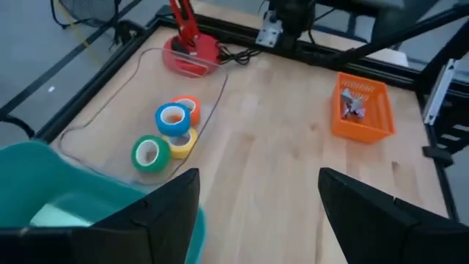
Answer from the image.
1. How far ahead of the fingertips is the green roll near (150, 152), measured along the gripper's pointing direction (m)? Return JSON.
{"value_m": 0.273}
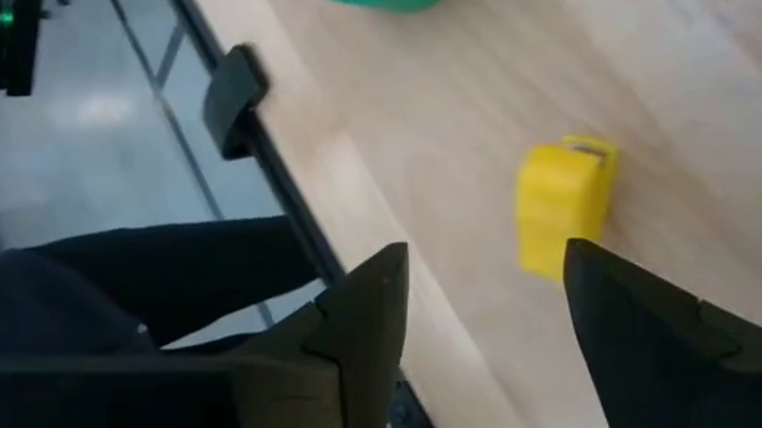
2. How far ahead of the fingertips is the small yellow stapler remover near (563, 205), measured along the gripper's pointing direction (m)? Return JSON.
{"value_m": 0.011}
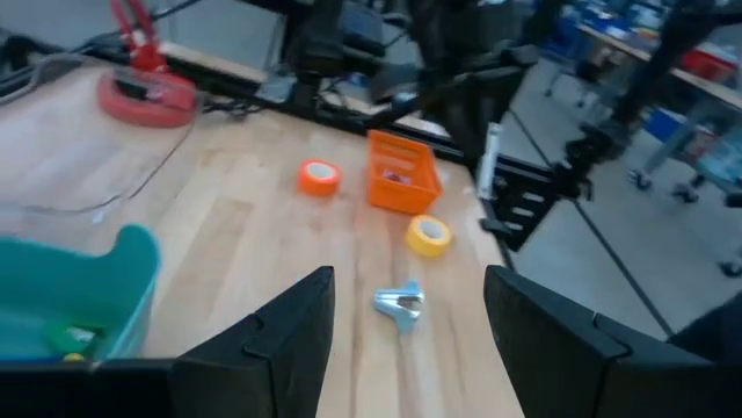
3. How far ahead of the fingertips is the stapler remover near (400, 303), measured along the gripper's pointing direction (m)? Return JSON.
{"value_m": 0.259}
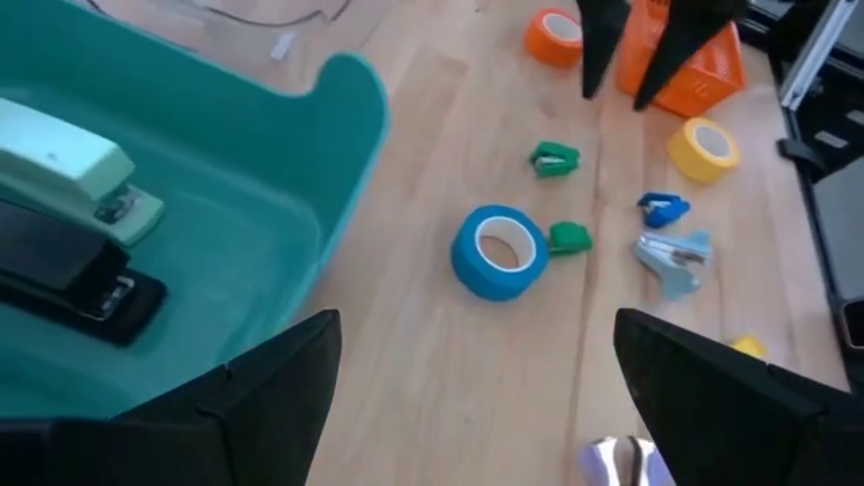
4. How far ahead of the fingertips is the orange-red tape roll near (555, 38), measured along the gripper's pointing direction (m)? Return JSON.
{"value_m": 0.372}
